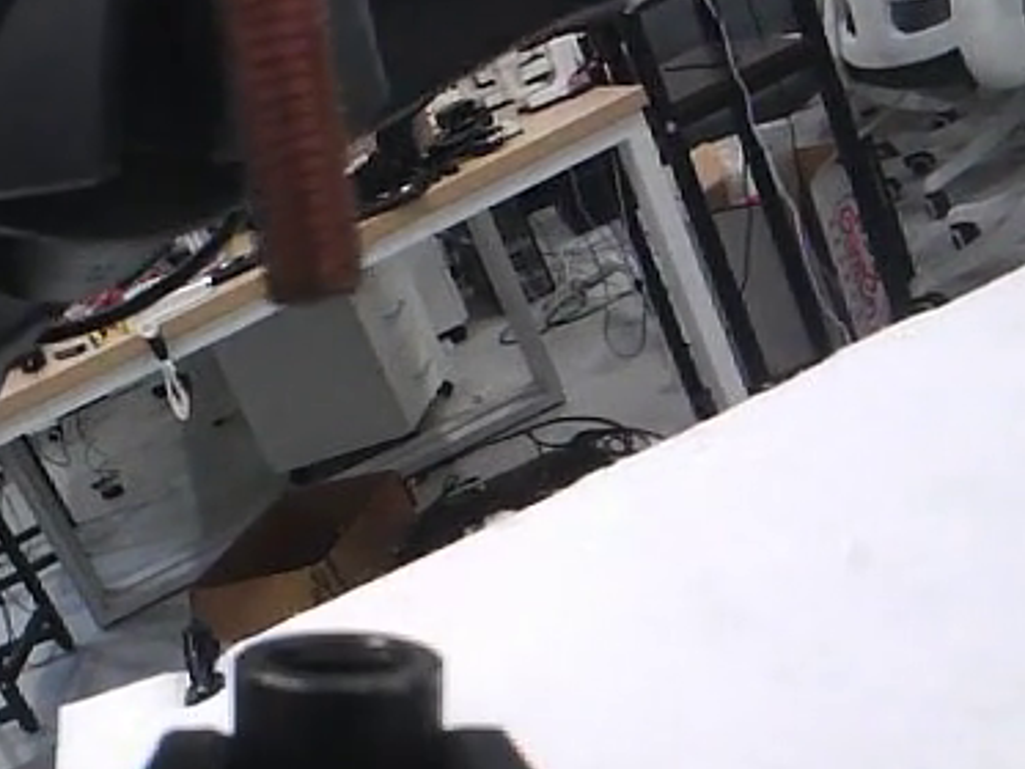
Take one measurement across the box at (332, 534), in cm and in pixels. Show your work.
Actual size: about 40.5 cm
Edges: (191, 601), (412, 497)
Apparent size = sqrt((412 - 191)^2 + (601 - 497)^2) = 244 px
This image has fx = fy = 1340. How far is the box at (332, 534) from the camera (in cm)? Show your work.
Distance = focal length * actual size / apparent size = 1340 * 40.5 / 244 = 222.4 cm
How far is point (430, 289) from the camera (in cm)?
344.5
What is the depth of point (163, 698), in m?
0.70
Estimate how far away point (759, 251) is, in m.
2.27
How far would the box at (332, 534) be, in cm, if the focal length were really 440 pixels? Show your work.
Distance = focal length * actual size / apparent size = 440 * 40.5 / 244 = 73.0 cm
